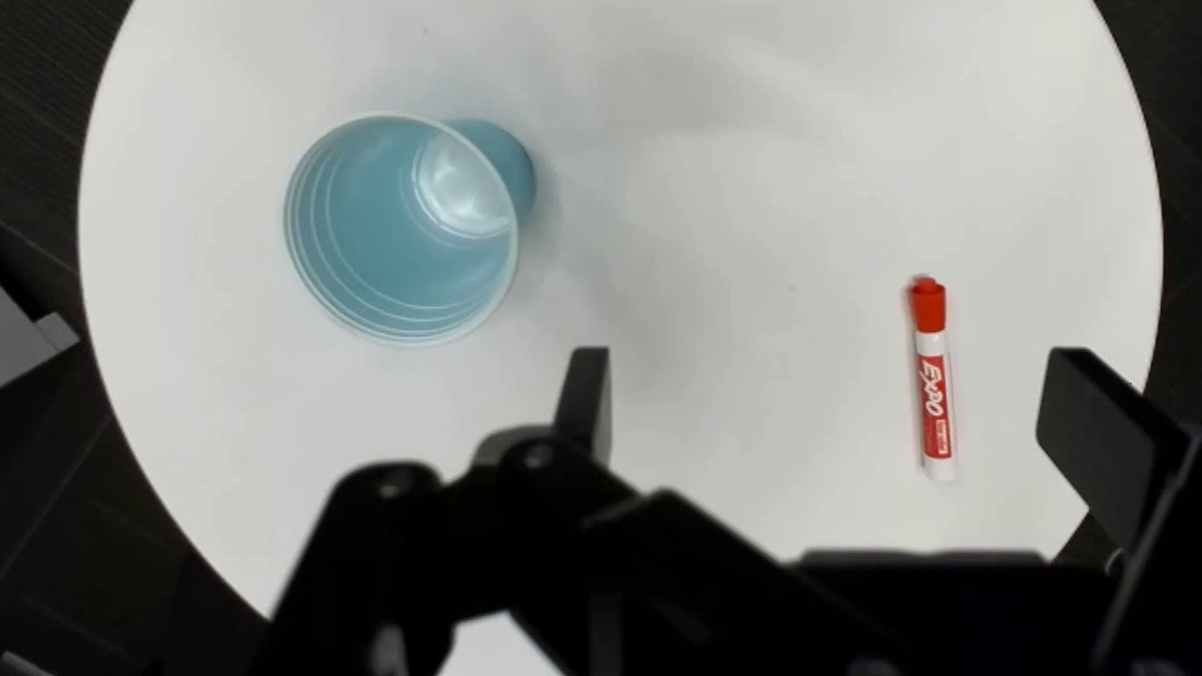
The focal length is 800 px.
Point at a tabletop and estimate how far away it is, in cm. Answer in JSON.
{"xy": [723, 66], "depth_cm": 40.4}
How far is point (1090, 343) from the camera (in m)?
0.454
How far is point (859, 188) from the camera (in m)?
0.423
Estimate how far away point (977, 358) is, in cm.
45.6
